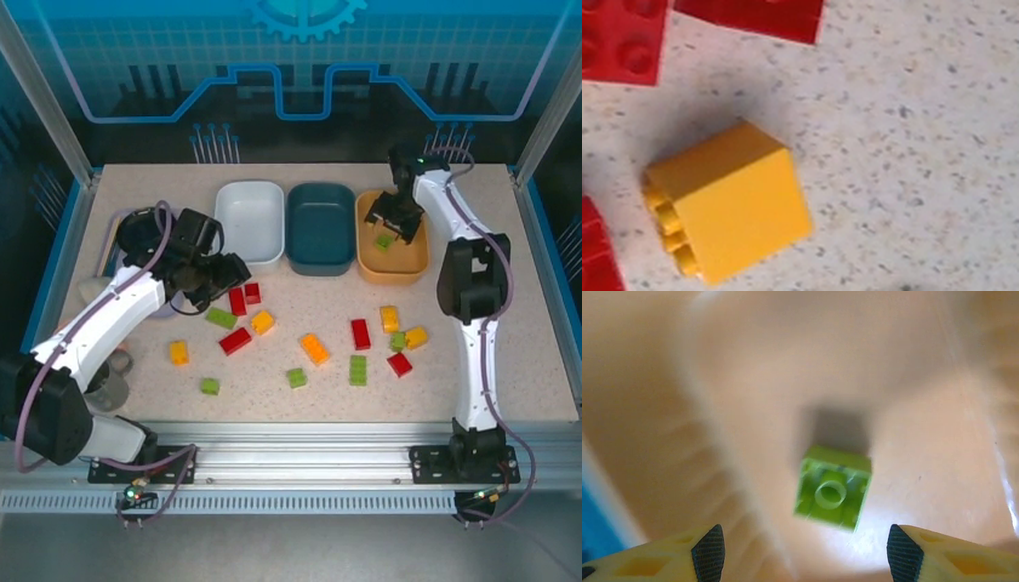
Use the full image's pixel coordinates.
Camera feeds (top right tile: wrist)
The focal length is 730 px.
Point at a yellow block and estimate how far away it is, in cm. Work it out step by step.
Position in the image: (734, 200)
Opposite edges: (661, 235), (793, 173)
Size in the image = √((793 - 661)² + (235 - 173)²) = 146 px
Physical size ≈ 4.3 cm
Depth = focal length × physical size / size in the image = 730 × 4.3 / 146 = 21.5 cm
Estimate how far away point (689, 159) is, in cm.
23.2
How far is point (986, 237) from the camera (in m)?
0.306
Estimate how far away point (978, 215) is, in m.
0.302
